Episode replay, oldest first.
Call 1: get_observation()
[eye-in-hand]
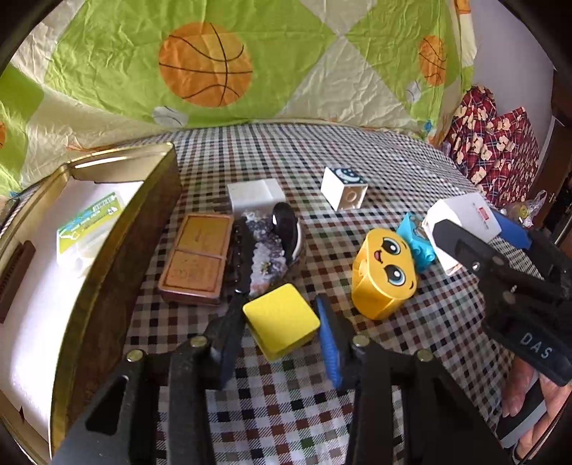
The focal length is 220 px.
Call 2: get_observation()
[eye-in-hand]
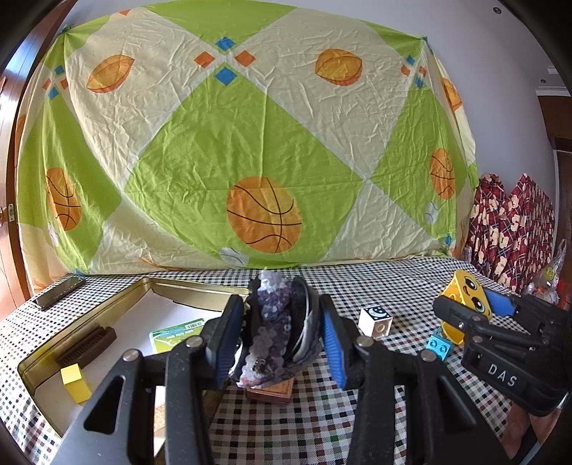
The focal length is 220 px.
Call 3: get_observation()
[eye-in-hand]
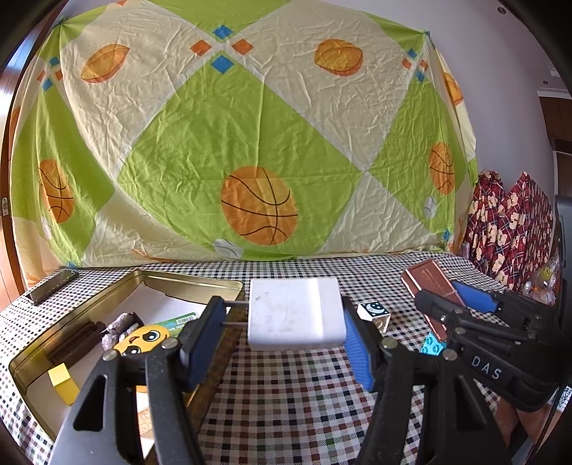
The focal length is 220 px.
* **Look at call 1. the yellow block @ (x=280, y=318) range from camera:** 9.9cm
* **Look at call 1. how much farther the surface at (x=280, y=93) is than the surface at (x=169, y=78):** 8.8cm
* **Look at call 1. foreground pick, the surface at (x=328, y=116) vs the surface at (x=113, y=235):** the surface at (x=113, y=235)
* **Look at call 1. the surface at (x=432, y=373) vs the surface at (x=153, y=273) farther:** the surface at (x=153, y=273)
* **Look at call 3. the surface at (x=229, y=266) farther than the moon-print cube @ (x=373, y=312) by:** 20.1cm
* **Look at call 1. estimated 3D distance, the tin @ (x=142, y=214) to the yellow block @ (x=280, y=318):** 12.0cm
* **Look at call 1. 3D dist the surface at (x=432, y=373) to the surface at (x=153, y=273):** 17.6cm
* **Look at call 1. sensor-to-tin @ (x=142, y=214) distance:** 13.4cm
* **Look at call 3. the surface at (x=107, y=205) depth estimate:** 36.5cm
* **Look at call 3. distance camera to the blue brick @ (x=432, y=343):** 18.8cm
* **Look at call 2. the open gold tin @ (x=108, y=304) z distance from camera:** 23.0cm
